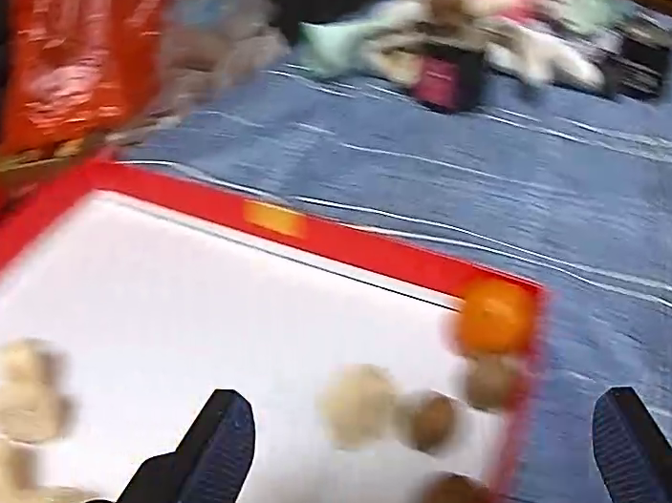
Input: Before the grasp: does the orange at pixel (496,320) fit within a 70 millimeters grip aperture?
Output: Yes.
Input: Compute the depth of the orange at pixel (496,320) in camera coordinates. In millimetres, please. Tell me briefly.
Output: Looks like 230 millimeters.
